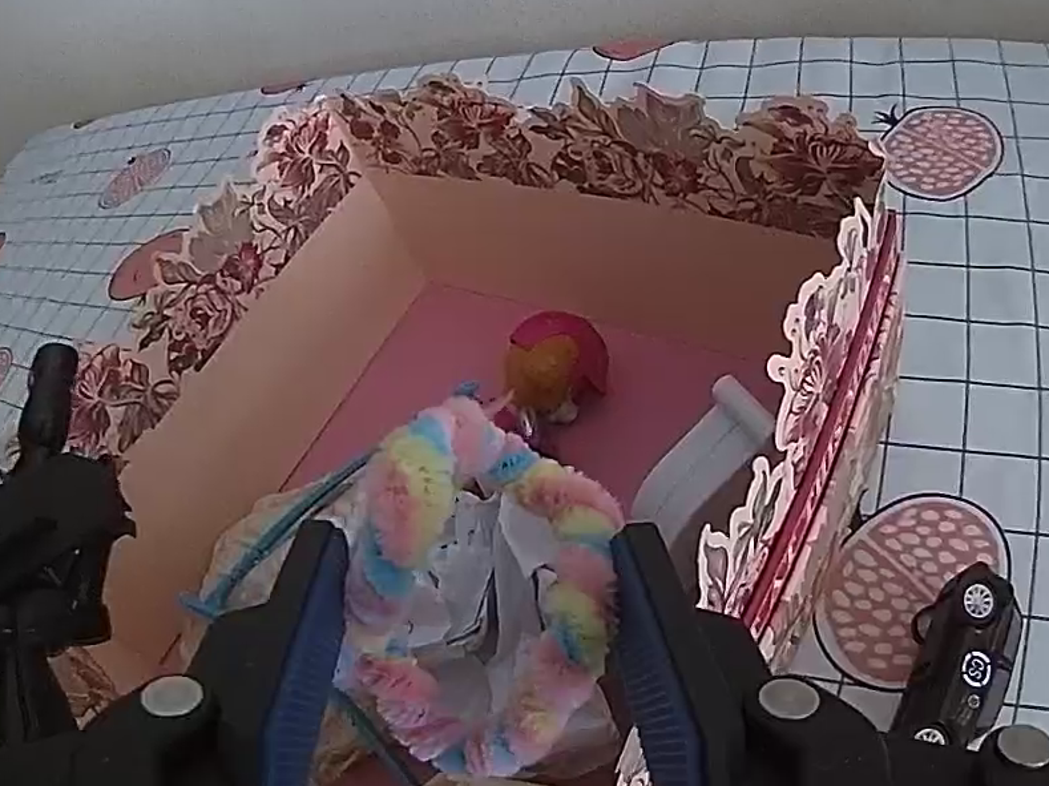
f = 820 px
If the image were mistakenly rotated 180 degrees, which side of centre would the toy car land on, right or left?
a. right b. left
b
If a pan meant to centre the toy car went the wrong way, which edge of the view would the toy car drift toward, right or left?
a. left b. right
b
